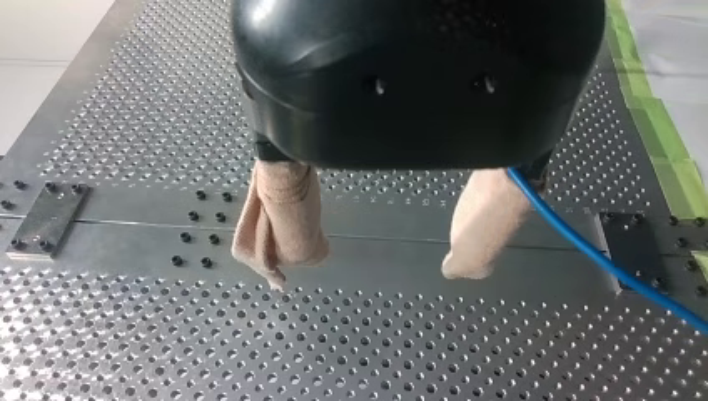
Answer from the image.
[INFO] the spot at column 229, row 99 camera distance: 69.0 cm
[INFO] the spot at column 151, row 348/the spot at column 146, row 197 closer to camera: the spot at column 151, row 348
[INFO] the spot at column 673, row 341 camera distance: 47.1 cm
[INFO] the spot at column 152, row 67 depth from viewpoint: 73.2 cm
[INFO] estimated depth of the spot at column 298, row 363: 45.7 cm
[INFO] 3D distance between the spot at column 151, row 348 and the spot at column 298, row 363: 13.6 cm
